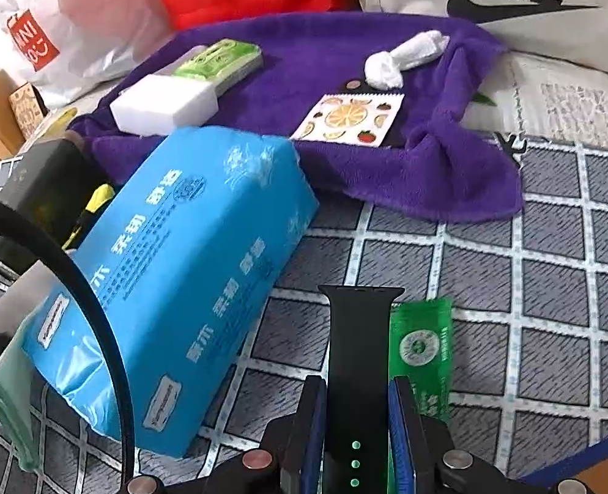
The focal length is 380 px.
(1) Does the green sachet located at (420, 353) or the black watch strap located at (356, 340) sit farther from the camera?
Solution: The green sachet
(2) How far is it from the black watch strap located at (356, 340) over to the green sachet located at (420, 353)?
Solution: Approx. 45 millimetres
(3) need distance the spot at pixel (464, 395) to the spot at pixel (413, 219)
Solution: Approx. 96 millimetres
